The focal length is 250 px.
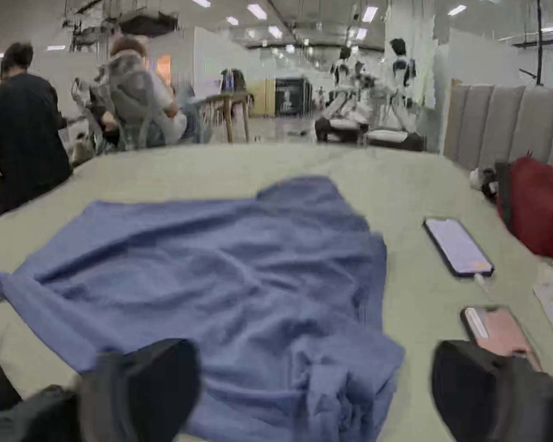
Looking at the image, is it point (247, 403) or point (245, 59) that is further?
point (245, 59)

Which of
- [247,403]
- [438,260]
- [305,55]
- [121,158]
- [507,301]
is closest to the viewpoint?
[247,403]

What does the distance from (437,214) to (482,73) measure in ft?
9.861

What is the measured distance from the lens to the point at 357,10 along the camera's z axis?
16.160 ft

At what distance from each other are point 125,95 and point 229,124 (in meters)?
1.069

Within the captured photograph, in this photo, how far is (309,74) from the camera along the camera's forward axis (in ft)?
20.307

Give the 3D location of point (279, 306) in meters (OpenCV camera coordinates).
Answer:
(0.001, 0.089, 0.251)

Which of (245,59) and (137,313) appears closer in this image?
(137,313)

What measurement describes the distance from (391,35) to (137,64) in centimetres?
541.5

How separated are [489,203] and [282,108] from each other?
6907 mm

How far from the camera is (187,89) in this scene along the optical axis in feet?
5.088

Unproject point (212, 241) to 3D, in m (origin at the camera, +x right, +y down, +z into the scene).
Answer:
(-0.102, 0.031, 0.382)

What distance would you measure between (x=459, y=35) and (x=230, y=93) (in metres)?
2.664

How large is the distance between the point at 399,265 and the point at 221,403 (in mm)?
278

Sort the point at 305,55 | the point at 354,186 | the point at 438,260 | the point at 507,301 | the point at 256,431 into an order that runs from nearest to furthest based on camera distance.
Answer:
1. the point at 256,431
2. the point at 507,301
3. the point at 438,260
4. the point at 354,186
5. the point at 305,55

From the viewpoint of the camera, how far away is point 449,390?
0.058 metres

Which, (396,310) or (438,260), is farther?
(438,260)

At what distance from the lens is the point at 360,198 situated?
20.26 inches

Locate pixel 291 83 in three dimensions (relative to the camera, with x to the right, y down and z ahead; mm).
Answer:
(308, -3867, 6297)

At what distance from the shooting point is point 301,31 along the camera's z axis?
5.804 m

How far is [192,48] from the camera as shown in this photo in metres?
5.338

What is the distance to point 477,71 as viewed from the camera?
1861 mm

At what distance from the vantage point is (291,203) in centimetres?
47.7
